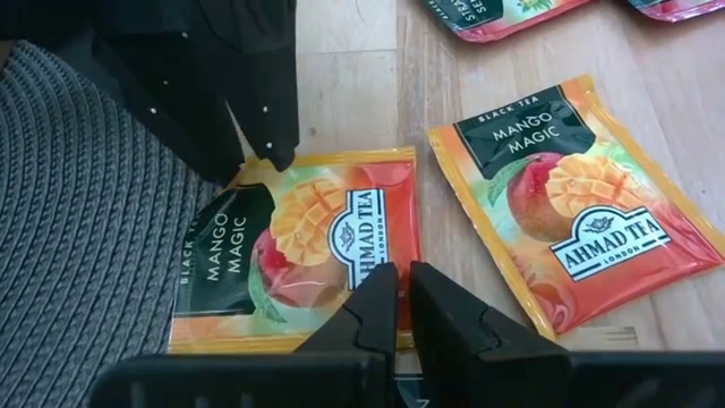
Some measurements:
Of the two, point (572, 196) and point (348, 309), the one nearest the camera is point (348, 309).
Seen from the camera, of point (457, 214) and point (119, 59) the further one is point (457, 214).
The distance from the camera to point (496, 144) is 13 cm.
